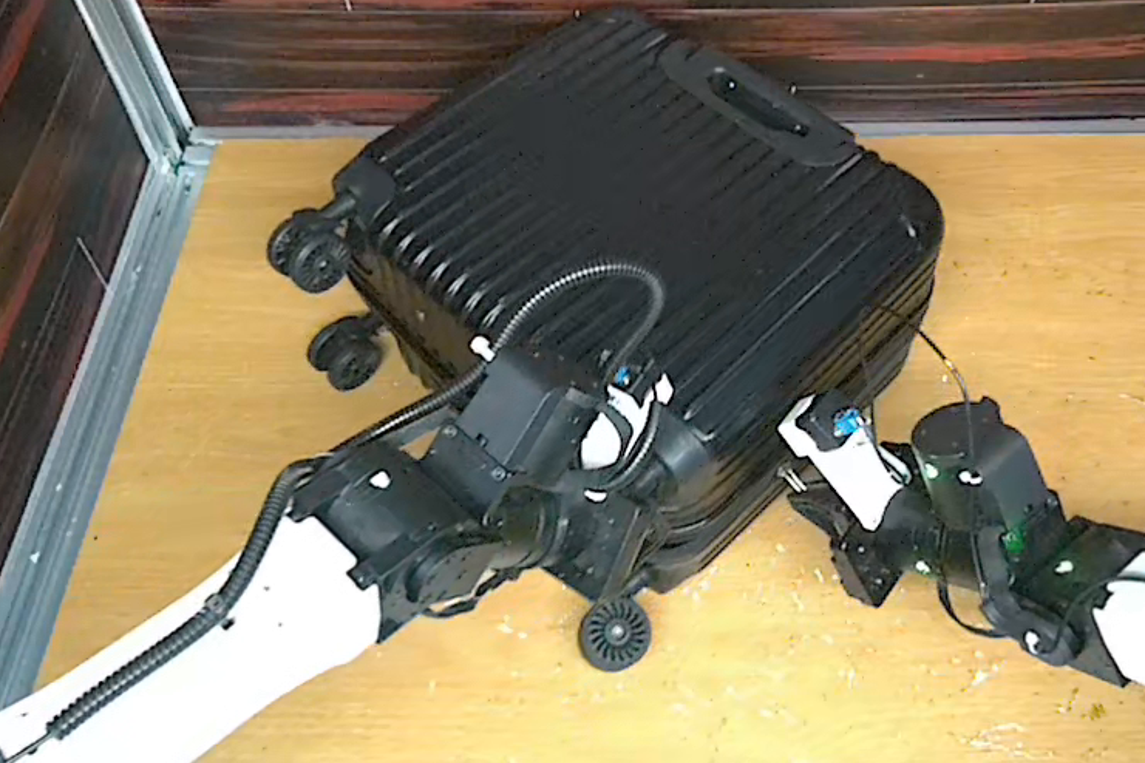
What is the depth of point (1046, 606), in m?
0.639
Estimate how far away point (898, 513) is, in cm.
75.9
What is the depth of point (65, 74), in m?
1.080
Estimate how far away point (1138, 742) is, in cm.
83.5
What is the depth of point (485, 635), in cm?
88.8
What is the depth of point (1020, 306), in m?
1.100
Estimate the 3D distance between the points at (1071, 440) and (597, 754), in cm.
48.1
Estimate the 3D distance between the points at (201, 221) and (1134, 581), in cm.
93.5
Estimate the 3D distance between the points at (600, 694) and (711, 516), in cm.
17.0
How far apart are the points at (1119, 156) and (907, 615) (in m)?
0.583
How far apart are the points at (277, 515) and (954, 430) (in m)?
0.399
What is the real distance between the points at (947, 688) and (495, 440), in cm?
47.4
